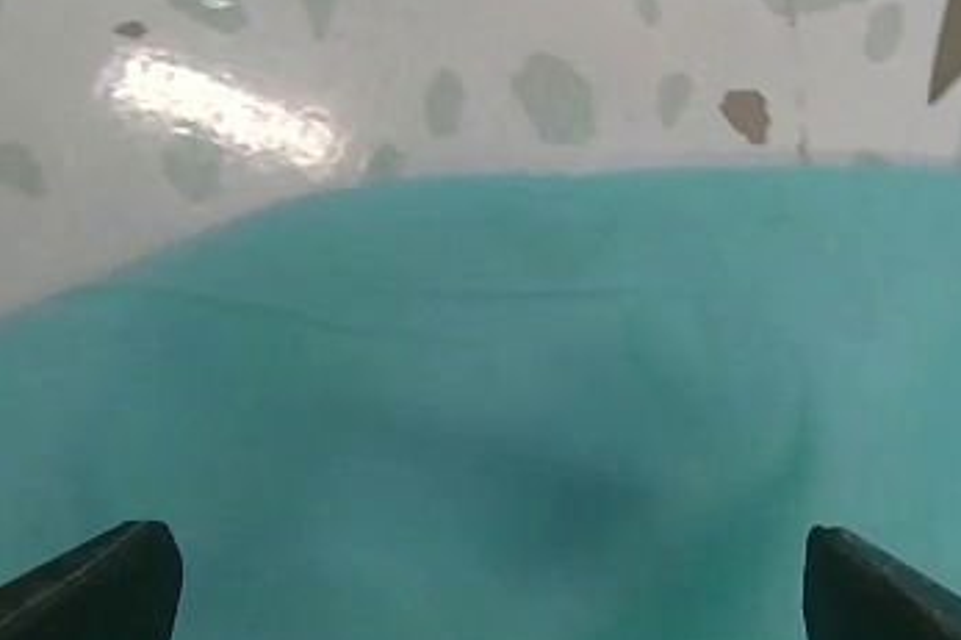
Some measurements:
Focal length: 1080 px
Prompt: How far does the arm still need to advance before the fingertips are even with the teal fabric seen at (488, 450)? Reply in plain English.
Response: Ignoring sideways offset, the teal fabric seen at (488, 450) is ahead of the fingertips along the approach axis by 0.042 m.

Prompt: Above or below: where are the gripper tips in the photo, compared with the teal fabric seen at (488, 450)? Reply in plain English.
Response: In the photo, the gripper tips are below the teal fabric seen at (488, 450).

